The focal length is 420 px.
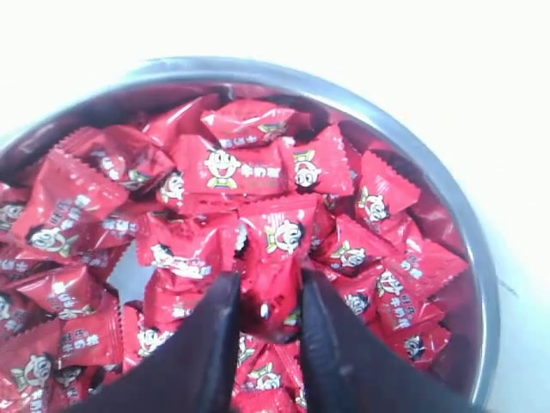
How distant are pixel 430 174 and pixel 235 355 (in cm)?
11.4

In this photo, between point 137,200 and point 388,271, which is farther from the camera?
point 388,271

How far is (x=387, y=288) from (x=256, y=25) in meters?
0.13

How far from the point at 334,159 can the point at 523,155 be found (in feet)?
0.35

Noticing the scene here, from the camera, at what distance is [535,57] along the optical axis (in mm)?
196

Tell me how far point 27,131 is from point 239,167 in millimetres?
72

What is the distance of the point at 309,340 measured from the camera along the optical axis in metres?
0.08

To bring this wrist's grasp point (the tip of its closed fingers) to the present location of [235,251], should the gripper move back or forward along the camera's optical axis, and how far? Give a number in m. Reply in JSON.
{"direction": "forward", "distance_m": 0.056}

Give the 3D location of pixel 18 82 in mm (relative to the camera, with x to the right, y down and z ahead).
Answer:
(-102, -43, 171)

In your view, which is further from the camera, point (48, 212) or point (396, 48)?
point (396, 48)

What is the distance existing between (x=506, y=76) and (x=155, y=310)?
0.621 ft

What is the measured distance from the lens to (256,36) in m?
0.18

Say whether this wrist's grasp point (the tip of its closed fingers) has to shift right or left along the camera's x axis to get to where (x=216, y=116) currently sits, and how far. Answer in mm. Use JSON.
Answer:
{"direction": "left", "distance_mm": 21}

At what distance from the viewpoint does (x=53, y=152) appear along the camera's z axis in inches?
5.79

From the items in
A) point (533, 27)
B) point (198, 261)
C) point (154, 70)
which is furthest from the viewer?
point (533, 27)

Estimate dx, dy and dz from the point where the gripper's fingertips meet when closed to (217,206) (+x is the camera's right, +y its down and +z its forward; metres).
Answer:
(-0.021, -0.025, 0.043)

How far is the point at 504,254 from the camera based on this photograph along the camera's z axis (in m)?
0.22

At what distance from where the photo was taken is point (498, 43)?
192 millimetres

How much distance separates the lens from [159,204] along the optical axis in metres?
0.18

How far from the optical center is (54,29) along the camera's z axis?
0.552 feet

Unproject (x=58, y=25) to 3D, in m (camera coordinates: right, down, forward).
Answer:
(-0.084, -0.064, 0.168)

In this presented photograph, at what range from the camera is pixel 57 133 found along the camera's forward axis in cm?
14.9

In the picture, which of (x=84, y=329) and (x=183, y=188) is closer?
(x=183, y=188)

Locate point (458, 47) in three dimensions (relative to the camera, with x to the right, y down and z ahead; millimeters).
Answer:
(82, -63, 190)

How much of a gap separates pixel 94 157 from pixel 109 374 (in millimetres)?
102

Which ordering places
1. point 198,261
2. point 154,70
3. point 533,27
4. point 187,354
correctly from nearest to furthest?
point 187,354 < point 154,70 < point 198,261 < point 533,27

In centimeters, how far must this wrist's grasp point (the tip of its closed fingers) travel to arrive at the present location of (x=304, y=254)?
4.9
